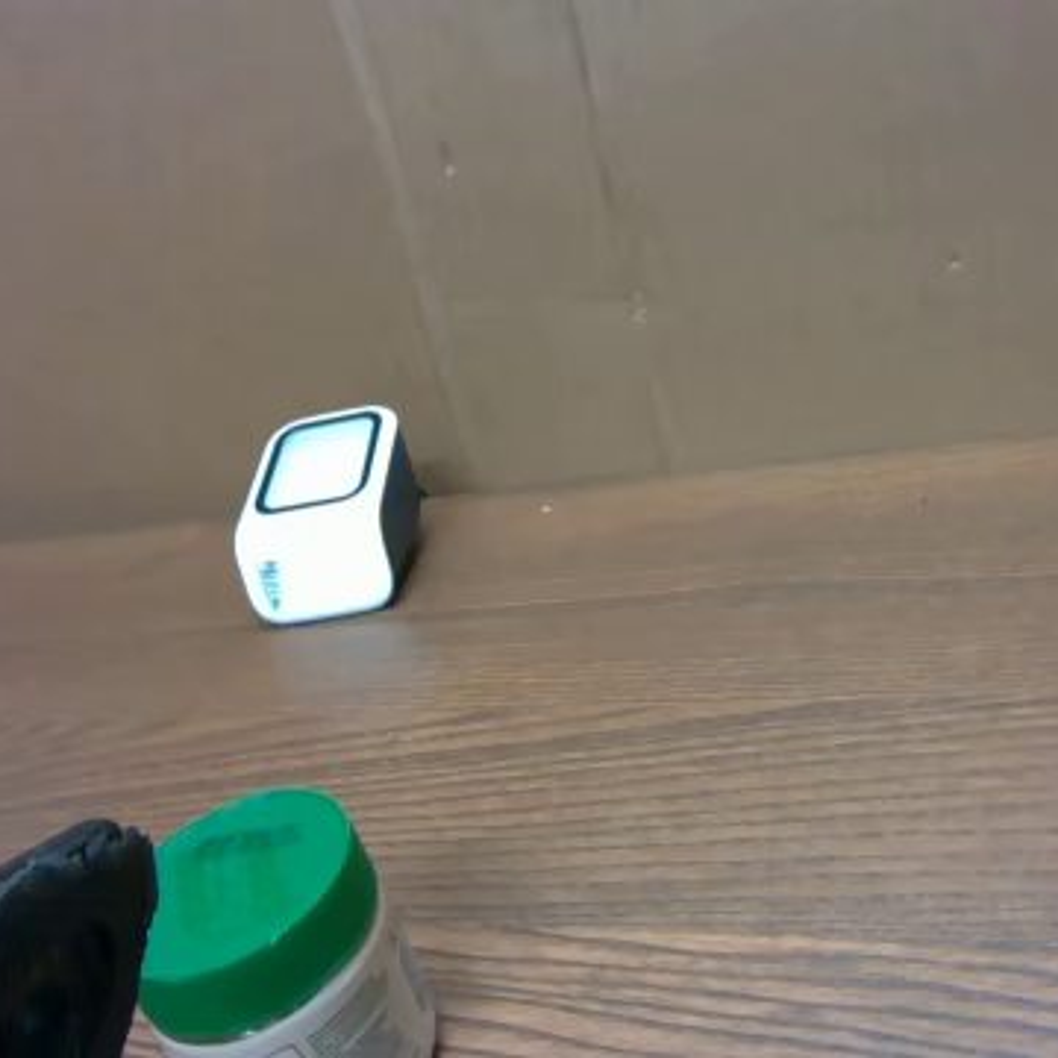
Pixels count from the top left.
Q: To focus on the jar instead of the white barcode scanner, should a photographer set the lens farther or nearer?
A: nearer
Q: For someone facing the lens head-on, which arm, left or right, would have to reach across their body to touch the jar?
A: left
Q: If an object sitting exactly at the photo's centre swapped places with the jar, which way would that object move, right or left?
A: left
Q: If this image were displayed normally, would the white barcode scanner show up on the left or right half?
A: left
